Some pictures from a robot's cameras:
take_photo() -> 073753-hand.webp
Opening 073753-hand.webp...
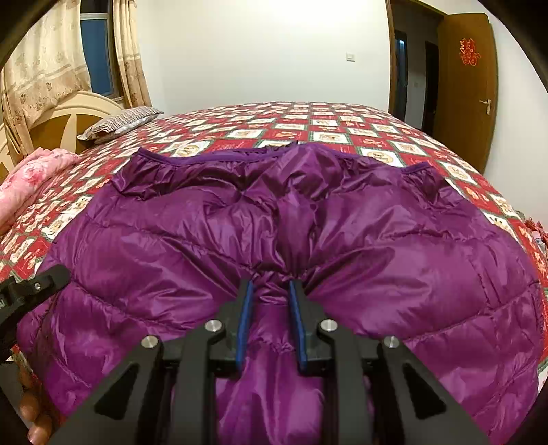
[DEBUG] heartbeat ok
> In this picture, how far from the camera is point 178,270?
~4.7 inches
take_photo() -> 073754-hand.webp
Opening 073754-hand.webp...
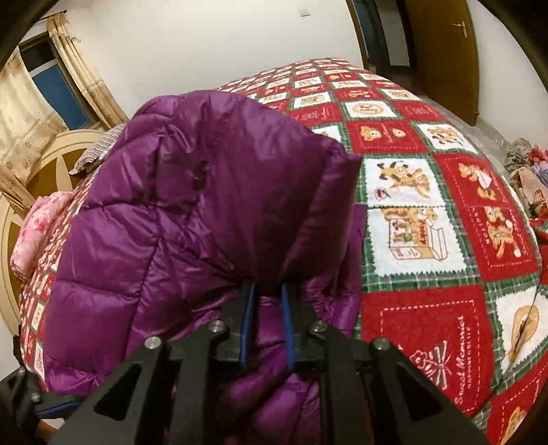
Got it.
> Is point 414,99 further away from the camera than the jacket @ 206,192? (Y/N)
Y
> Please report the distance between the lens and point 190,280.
~4.4 inches
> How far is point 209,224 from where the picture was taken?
~4.5 inches
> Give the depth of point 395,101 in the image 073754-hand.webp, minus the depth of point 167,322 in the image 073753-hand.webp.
7.0 inches
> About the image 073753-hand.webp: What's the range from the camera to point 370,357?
~2.5 inches
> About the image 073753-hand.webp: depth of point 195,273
~4.9 inches
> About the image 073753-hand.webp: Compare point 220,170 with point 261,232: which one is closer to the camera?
Point 261,232
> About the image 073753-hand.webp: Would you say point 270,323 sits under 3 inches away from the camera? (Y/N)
N
